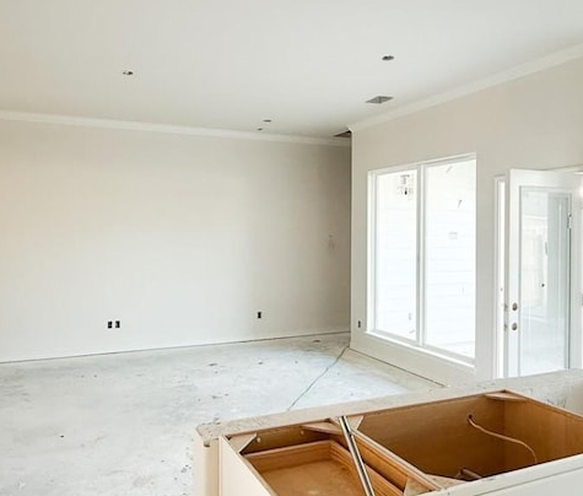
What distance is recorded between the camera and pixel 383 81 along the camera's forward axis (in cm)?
475

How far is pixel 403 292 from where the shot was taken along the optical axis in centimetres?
618

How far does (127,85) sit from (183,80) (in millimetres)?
610

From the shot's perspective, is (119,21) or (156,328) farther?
(156,328)

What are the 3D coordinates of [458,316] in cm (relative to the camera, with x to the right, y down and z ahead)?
(172, 70, 537)

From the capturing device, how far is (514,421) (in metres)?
1.92

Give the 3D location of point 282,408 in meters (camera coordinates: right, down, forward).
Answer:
(-0.07, 1.38, 4.63)

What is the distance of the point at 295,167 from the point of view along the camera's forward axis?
305 inches

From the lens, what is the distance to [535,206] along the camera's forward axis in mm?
3791

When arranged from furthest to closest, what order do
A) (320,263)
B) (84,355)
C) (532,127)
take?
(320,263), (84,355), (532,127)

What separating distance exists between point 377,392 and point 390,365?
43.9 inches

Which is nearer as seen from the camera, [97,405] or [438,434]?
[438,434]

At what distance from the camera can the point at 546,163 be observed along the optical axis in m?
4.00

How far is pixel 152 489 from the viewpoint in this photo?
3245 mm

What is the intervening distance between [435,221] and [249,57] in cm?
267

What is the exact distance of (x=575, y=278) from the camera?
3.81 meters

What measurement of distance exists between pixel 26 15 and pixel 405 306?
15.0 ft

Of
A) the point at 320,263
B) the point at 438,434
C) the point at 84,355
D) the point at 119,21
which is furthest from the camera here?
the point at 320,263

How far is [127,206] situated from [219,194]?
120 centimetres

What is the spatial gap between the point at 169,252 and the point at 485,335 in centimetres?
419

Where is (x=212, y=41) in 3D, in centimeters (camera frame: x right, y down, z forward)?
(-56, -149, 383)

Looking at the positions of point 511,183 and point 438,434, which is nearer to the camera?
point 438,434

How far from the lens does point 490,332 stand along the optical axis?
459 cm
